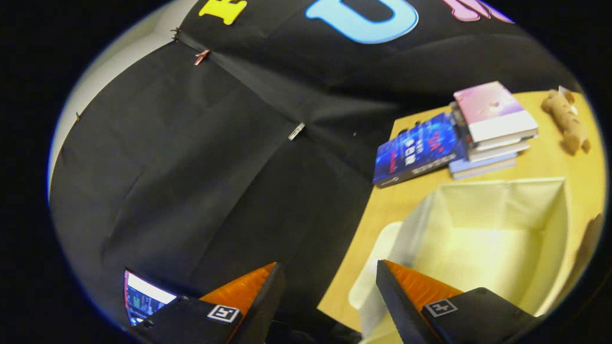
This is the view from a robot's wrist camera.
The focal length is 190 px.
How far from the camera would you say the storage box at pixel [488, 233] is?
It's roughly 8.0 inches from the lens.
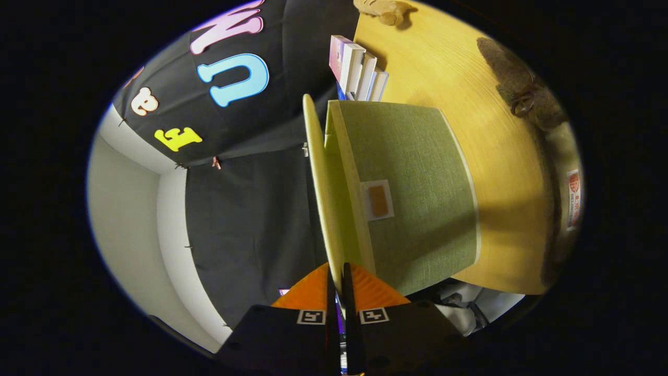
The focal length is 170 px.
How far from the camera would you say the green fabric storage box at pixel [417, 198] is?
It's roughly 6.4 inches from the lens.
